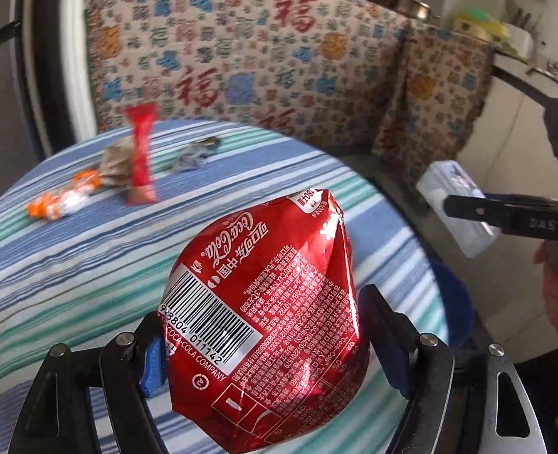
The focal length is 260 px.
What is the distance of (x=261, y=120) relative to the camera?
72.3 cm

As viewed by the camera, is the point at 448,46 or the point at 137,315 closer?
the point at 137,315

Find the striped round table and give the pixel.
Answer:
(49, 277)

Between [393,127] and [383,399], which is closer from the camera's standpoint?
[383,399]

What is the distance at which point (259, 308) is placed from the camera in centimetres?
8.5

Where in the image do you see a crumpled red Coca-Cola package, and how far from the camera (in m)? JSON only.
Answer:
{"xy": [265, 298], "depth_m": 0.086}

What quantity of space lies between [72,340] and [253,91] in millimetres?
697

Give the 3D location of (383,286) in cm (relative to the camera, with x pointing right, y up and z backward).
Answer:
(10.8, -6.2, -24.5)

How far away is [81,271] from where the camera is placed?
0.20 m

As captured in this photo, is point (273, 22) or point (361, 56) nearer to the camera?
point (273, 22)

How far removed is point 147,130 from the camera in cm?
26.0

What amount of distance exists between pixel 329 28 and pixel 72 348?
839 mm

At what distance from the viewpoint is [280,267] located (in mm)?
90

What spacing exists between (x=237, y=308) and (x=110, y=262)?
0.20 meters

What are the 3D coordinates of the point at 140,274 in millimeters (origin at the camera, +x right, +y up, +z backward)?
(-130, -46, -215)

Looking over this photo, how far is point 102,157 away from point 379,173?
1.00 m

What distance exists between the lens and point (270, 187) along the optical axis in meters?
0.34

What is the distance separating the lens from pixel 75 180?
25.1 cm

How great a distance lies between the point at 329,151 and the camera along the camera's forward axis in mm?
891
